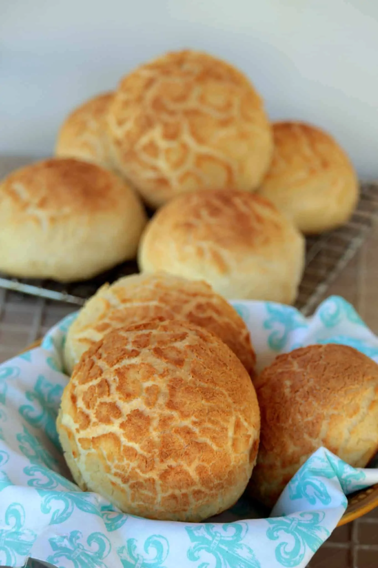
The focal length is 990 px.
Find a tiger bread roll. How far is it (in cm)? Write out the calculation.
Position in the image: (160, 421)
Edges: (85, 352), (240, 494)
Span in pixels = √((240 − 85)² + (494 − 352)²) = 210 px
Physical span ≈ 10.5 cm
Depth = focal length × physical span ÷ span in pixels = 990 × 10.5 ÷ 210 = 49.5 cm
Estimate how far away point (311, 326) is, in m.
0.629
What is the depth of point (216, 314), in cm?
58.2
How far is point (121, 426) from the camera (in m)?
0.487
